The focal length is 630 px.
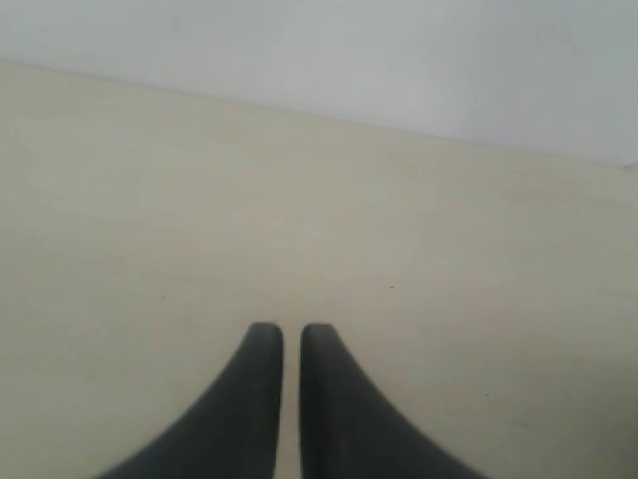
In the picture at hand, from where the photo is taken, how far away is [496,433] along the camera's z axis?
346mm

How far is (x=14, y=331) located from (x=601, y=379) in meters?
0.343

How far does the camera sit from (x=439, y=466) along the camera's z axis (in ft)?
0.248

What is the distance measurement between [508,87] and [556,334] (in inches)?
11.37

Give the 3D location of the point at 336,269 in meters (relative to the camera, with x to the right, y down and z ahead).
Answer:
(0.012, 0.021, 0.441)

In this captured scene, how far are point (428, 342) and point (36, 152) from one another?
336 mm

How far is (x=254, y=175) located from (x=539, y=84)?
299mm

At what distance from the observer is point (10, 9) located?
57.8 centimetres

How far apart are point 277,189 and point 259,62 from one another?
0.528ft

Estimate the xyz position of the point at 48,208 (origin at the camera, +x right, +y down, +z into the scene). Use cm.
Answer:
(-19.0, -2.2, 44.0)

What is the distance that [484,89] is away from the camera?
24.50 inches

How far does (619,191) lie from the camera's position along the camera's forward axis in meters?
0.627

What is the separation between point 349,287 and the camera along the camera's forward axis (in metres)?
0.427

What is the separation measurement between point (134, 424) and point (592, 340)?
296 mm

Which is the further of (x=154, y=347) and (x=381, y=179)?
(x=381, y=179)

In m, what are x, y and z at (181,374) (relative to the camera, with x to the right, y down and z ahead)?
(-0.074, 0.072, 0.339)

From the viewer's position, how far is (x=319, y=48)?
59.8 cm

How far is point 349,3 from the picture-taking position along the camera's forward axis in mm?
574

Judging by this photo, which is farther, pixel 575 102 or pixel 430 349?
pixel 575 102

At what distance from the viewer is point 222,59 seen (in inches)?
23.86
